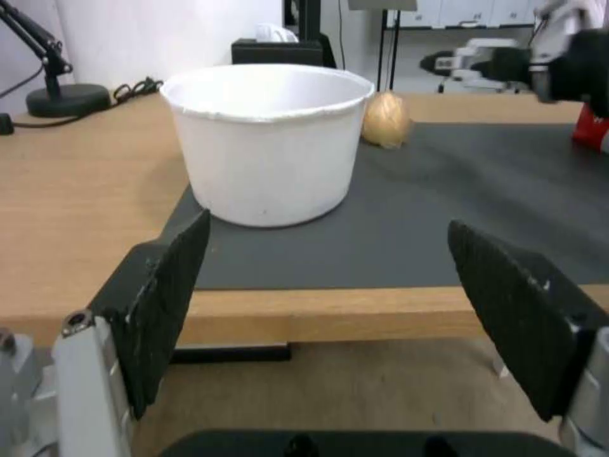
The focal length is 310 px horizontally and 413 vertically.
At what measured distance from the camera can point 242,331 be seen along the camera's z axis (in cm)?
26.0

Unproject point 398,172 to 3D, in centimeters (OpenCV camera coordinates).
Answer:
(12.9, -6.0, 42.1)

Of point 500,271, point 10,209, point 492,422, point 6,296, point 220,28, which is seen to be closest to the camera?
point 500,271

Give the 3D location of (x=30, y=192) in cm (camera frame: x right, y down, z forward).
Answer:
(-34.6, -3.6, 38.3)

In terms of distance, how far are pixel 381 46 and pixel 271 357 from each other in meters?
2.34

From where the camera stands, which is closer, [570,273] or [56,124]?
[570,273]

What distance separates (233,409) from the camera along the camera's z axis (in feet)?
3.58

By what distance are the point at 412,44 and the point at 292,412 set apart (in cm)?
284.0

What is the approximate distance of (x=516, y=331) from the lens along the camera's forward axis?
0.296ft

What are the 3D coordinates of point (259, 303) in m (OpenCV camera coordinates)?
(-0.038, 0.045, 0.257)

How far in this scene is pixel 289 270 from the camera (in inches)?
11.01

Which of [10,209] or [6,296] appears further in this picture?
[10,209]

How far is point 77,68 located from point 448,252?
36.53 inches

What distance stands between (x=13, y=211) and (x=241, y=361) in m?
0.98

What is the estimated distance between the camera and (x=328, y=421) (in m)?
1.06

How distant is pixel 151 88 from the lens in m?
0.77

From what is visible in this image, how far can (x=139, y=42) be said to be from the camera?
0.77 metres

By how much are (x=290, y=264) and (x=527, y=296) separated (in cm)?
21.2

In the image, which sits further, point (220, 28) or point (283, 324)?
point (220, 28)

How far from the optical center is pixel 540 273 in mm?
87

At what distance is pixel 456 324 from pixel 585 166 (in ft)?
1.16

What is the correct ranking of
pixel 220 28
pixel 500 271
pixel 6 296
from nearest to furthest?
pixel 500 271, pixel 6 296, pixel 220 28

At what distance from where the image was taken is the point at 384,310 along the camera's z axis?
0.25 m
